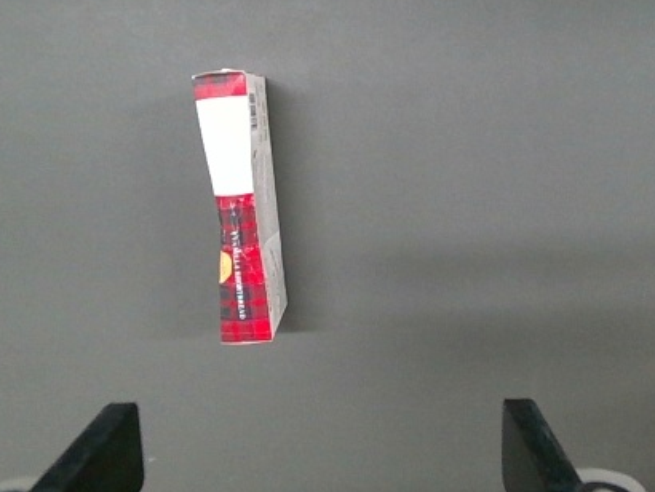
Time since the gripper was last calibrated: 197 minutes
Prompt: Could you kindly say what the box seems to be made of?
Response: Thin cardboard

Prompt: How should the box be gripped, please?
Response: Gently, across its narrow sides

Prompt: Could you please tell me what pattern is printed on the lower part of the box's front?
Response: A tartan plaid pattern

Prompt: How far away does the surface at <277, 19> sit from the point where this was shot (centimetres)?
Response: That's 49.5 cm.

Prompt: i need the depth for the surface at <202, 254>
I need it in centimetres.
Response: The camera is 55.8 cm from the surface at <202, 254>.

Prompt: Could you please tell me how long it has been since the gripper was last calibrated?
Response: It has been 197 minutes since the gripper was last calibrated.

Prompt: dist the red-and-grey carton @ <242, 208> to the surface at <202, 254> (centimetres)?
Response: That's roughly 9.5 cm.

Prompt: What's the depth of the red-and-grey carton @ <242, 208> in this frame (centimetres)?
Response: About 48.3 cm.

